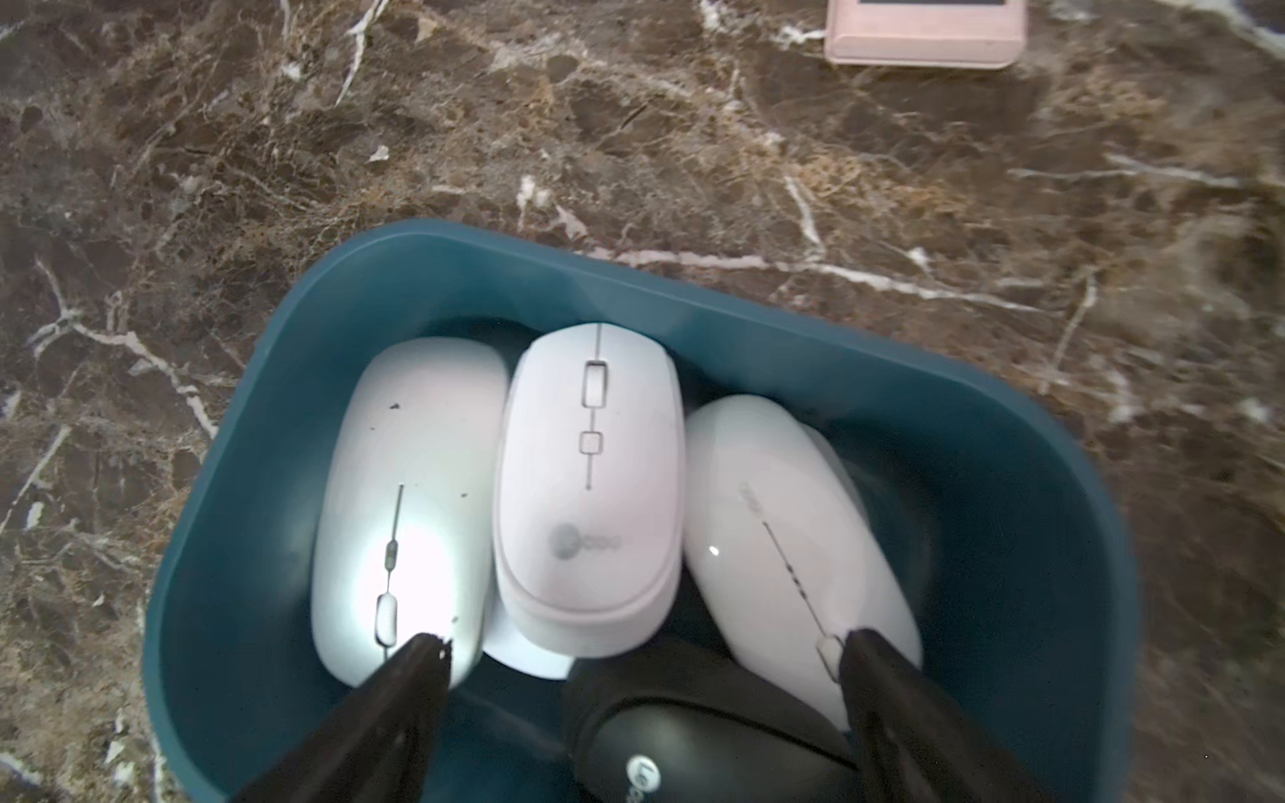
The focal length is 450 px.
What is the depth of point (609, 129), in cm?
22.2
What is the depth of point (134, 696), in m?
0.196
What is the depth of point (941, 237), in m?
0.190
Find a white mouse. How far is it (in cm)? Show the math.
Position in the image: (787, 564)
Opposite edges: (705, 600), (867, 525)
Apparent size = sqrt((867 - 705)^2 + (600 - 525)^2) = 179 px
Real size: about 5.7 cm
Distance from the camera = focal length * real size / apparent size = 450 * 5.7 / 179 = 14.3 cm
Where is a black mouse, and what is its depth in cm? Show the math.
Position in the image: (680, 729)
Opposite edges: (563, 720), (827, 720)
Apparent size = 827 - 563 = 264 px
Real size: about 8.1 cm
Distance from the camera = focal length * real size / apparent size = 450 * 8.1 / 264 = 13.8 cm
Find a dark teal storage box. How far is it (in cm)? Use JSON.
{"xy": [1028, 600], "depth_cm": 12.9}
